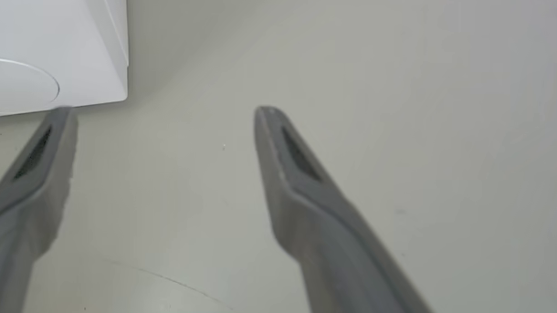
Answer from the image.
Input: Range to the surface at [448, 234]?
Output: About 45.5 cm.
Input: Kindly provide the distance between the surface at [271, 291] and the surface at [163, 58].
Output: About 26.8 cm, straight-line.
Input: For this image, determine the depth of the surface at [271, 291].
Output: Somewhere near 42.1 cm.
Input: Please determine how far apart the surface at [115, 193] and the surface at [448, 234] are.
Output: The distance is about 30.8 cm.
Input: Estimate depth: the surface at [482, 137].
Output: I'd say 49.2 cm.
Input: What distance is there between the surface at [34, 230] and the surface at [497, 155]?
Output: They're about 47.9 cm apart.
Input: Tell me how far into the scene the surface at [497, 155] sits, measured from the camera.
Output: 48.7 cm or so.
